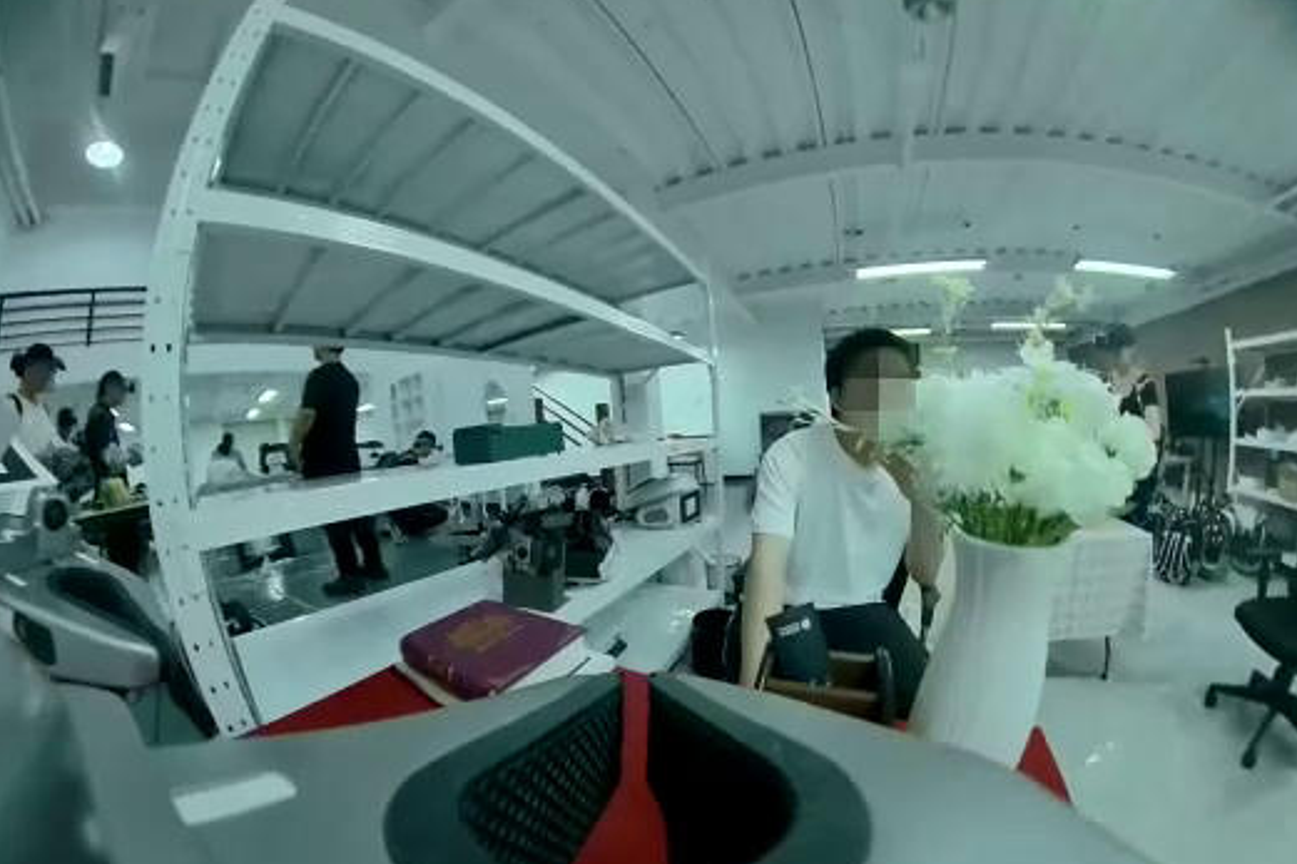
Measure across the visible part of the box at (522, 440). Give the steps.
Actual size ~ 26.6 cm
Edge pixels: (453, 446), (562, 437)
Apparent size = sqrt((562 - 453)**2 + (446 - 437)**2) = 109 px
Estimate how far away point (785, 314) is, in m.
4.952
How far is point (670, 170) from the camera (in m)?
2.152
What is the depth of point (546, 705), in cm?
8.6
